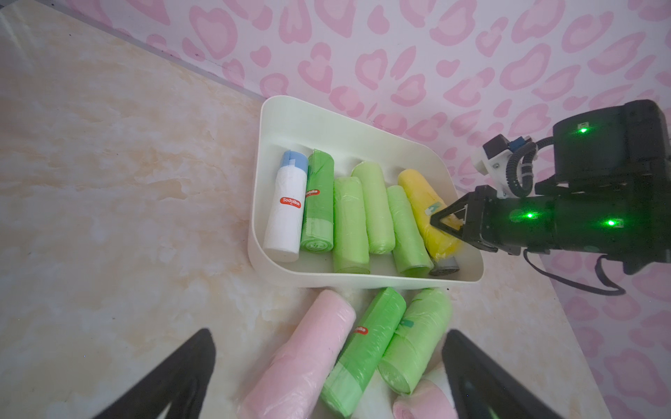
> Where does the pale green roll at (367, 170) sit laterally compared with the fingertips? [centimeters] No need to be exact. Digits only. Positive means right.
7
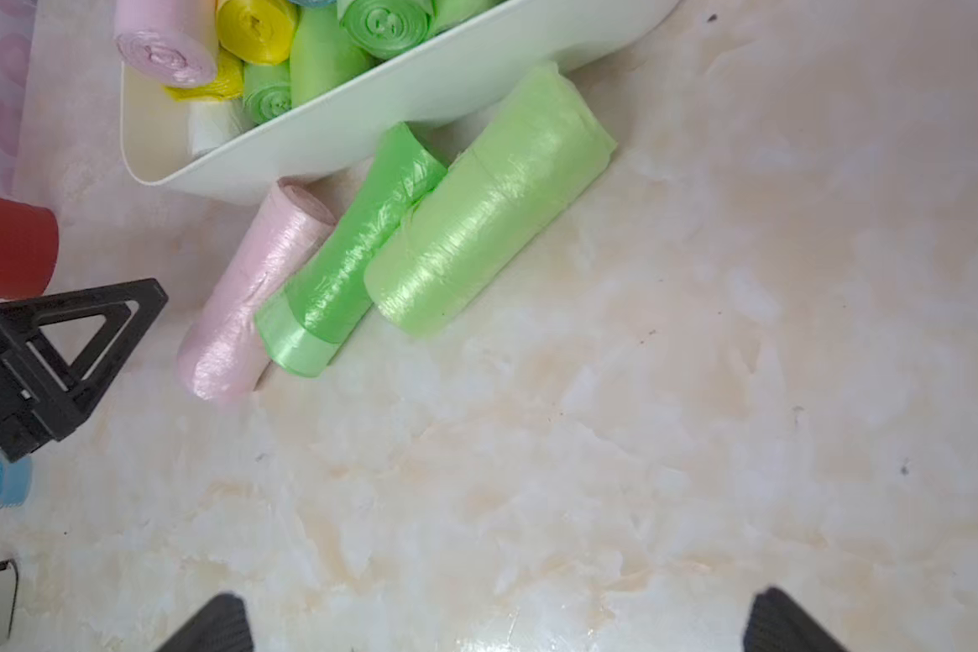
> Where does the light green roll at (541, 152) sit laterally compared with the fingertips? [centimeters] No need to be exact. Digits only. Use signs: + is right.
2
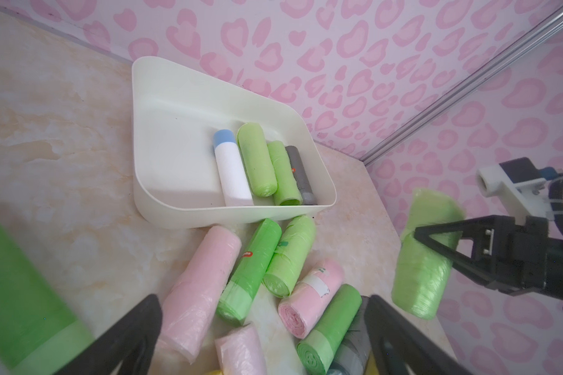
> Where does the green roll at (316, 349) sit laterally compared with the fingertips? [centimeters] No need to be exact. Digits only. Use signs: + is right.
7
